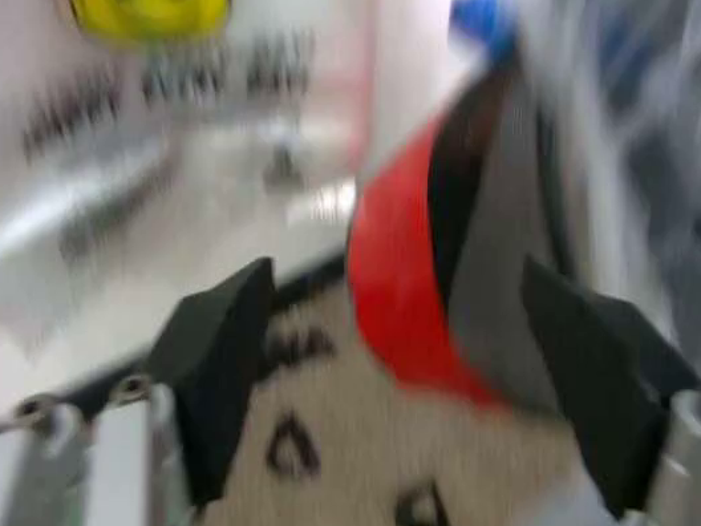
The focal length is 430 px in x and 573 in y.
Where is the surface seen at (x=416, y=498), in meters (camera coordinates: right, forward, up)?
(0.079, 0.504, -0.211)

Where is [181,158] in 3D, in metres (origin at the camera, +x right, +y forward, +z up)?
(-0.141, 0.368, 0.065)

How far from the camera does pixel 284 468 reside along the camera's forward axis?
1.663 feet

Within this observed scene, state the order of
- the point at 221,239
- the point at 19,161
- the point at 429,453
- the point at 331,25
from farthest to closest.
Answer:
the point at 429,453, the point at 221,239, the point at 331,25, the point at 19,161

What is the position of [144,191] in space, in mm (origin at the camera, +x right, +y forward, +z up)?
(-167, 355, 43)

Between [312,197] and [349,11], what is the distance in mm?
131

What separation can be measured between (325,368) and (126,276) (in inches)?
11.36

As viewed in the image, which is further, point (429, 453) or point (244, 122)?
point (429, 453)

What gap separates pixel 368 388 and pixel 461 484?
0.149 m

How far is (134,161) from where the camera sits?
347mm

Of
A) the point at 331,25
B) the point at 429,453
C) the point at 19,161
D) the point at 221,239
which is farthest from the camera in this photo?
the point at 429,453

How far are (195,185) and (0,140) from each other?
14.0 cm

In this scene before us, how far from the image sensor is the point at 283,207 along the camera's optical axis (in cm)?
41.8

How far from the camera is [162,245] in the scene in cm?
38.8

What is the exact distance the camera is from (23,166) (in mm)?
283

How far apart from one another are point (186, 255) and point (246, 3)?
182mm

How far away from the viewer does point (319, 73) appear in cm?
36.6

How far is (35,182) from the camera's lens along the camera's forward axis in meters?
0.293

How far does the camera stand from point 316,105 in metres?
0.379

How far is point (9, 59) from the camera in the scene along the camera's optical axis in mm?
257

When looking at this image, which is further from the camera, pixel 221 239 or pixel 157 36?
pixel 221 239

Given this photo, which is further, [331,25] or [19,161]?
[331,25]

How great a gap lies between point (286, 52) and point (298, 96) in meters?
0.030
